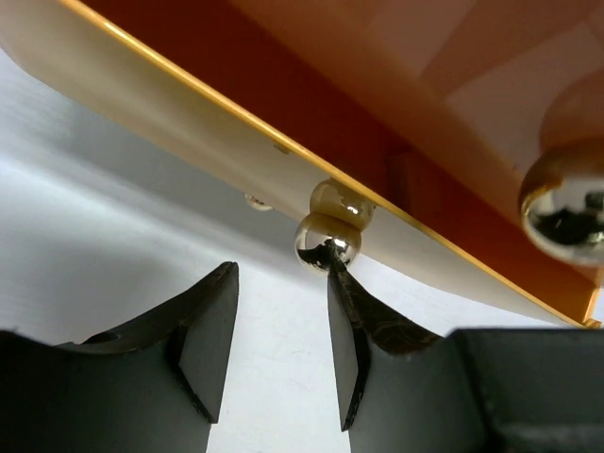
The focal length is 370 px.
Next, the distance between pixel (325, 258) and pixel (534, 223). Measure in cm.
Answer: 7.7 cm
What's the range from the camera to the small shiny knob near (327, 242) in cm?
Answer: 13.4 cm
Relative to the camera, is pixel (325, 258) nearer than pixel (534, 223)? Answer yes or no.
Answer: No
Give me the depth of pixel (262, 282). Measure in cm.
Answer: 27.2 cm
Of pixel (570, 303) and pixel (299, 429), is the latter farther from the camera? Answer yes or no.
Answer: Yes
How far does the camera sit from pixel (443, 297) in cm?
Answer: 36.1 cm
distance camera pixel (364, 415)
Measure in cm.
Answer: 7.9 cm
